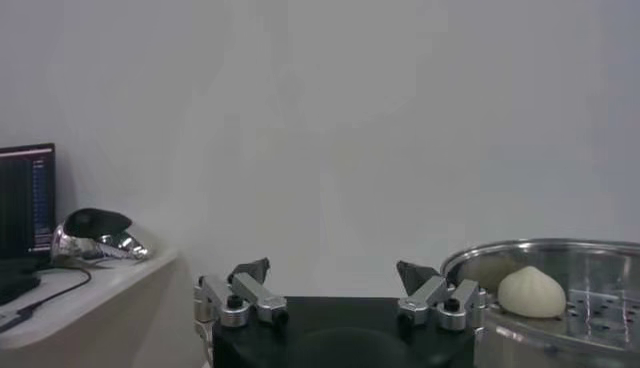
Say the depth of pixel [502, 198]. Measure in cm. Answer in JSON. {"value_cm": 64}
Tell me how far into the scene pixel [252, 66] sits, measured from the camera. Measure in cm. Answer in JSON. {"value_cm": 65}
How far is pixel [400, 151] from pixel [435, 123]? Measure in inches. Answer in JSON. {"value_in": 3}
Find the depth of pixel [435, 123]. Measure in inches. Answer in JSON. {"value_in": 25}
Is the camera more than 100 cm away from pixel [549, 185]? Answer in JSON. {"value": false}
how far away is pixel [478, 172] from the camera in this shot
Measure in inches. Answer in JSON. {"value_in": 25}
